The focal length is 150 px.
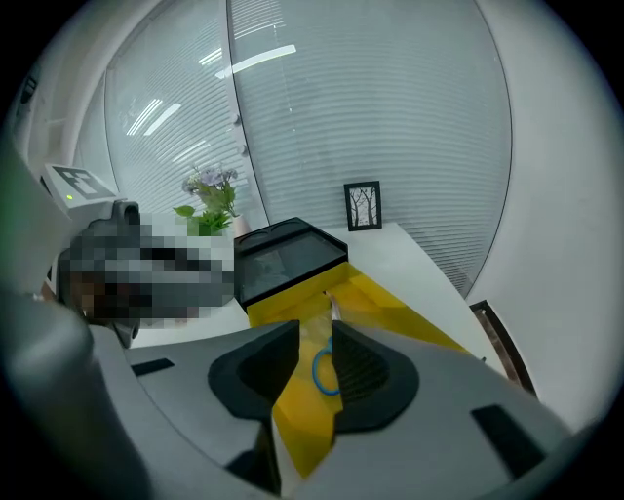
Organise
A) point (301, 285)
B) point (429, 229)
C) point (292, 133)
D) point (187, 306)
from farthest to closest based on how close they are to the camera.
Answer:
point (429, 229), point (292, 133), point (301, 285), point (187, 306)

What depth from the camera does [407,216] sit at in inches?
19.41

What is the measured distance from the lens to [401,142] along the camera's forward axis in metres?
0.373

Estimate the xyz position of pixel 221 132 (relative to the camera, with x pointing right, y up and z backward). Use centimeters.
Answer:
(-32.1, 40.6, -38.6)

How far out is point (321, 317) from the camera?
9.02 inches

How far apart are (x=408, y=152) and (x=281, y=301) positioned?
56.4 cm

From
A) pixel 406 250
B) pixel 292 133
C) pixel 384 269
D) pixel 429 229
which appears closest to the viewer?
pixel 384 269

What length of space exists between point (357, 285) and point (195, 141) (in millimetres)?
729

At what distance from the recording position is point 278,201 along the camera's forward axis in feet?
1.701

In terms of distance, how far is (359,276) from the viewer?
0.251 metres

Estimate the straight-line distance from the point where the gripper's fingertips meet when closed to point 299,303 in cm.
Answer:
16.1

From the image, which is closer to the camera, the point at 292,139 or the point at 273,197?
the point at 292,139

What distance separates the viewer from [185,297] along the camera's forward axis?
0.082 m

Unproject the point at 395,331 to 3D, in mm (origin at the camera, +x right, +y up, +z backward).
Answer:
(119, -121, -182)

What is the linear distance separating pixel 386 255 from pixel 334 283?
165 millimetres

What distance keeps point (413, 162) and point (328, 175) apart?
0.980ft

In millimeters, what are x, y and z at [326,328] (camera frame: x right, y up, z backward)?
(19, -124, -212)

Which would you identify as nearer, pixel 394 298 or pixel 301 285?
pixel 394 298

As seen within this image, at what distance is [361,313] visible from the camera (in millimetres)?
222

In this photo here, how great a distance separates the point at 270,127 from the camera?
0.389 meters

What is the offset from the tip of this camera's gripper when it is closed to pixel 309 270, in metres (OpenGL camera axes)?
(0.000, 0.016, -0.135)

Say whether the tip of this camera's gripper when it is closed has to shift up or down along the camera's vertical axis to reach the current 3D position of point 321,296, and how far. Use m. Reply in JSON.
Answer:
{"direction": "down", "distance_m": 0.037}

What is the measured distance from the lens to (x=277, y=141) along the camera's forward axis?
1.352 ft

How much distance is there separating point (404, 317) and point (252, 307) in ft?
0.746

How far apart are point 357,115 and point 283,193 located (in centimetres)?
35.6

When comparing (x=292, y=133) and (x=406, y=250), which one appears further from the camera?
(x=292, y=133)

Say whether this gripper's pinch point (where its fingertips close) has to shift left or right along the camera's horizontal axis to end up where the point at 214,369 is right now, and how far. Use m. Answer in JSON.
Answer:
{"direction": "left", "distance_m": 0.030}
